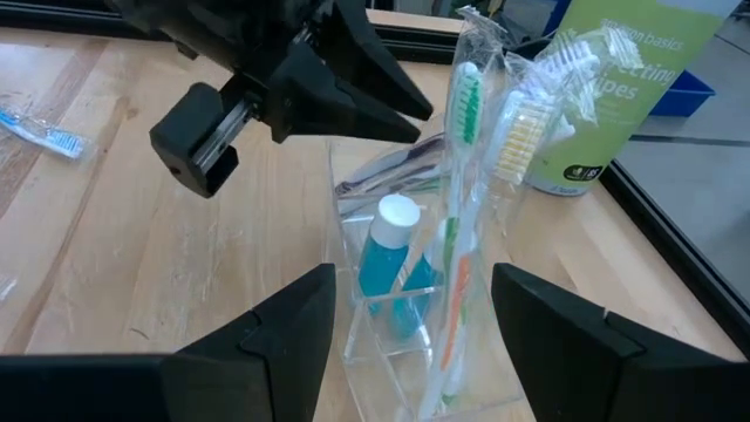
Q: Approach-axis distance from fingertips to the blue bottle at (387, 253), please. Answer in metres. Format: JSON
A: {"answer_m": 0.08}
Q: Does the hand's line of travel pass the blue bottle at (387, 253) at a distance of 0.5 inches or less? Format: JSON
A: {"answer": false}
